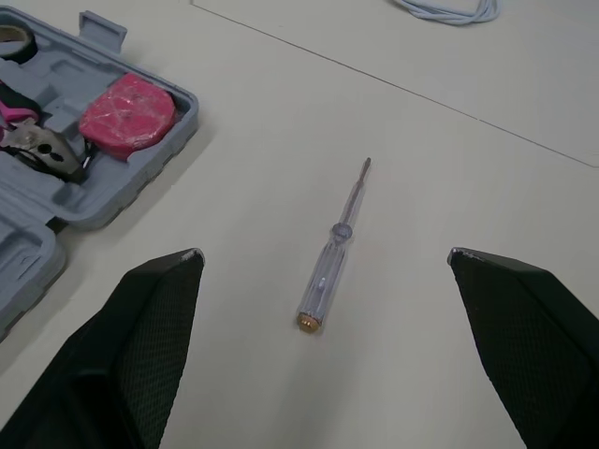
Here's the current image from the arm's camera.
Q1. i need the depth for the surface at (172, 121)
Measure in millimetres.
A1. 240 millimetres.

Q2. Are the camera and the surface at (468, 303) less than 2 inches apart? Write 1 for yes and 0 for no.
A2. 0

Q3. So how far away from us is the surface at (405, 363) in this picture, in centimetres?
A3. 20.1 centimetres.

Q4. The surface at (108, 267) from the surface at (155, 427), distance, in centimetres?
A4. 16.4 centimetres.

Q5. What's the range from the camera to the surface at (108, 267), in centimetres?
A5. 20.9 centimetres.

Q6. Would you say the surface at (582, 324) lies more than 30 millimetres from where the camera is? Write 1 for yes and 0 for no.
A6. 1

